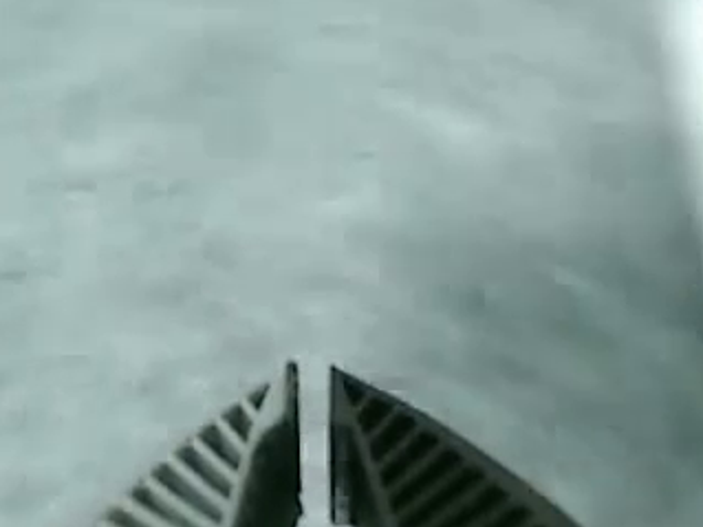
Give the 3D distance separating the surface at (600, 186) and the surface at (371, 466). I need it in cm.

7.4 centimetres

the depth at the surface at (600, 186) in cm?

16.1 centimetres

Let me know the depth of the surface at (492, 360). I need it in cm.

16.2 centimetres

